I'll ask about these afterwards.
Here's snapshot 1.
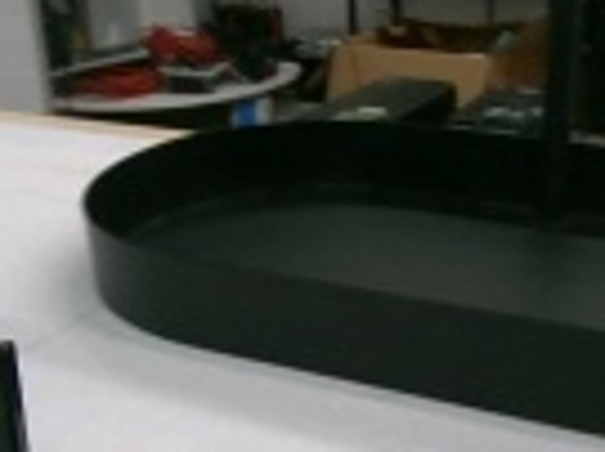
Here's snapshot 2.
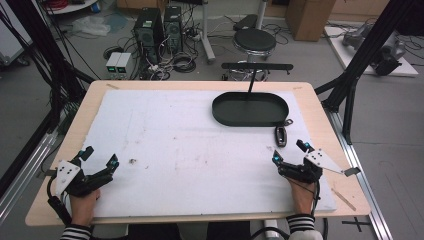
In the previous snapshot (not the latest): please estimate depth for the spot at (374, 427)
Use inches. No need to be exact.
10 in
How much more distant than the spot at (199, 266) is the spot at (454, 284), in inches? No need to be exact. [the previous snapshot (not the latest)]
2 in
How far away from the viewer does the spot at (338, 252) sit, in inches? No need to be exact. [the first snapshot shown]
14 in
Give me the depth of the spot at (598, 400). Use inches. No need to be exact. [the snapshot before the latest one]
9 in
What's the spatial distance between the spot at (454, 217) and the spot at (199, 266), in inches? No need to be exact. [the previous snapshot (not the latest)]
6 in
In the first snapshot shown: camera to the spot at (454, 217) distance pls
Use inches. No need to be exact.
16 in
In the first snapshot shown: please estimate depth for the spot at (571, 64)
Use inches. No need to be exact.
14 in
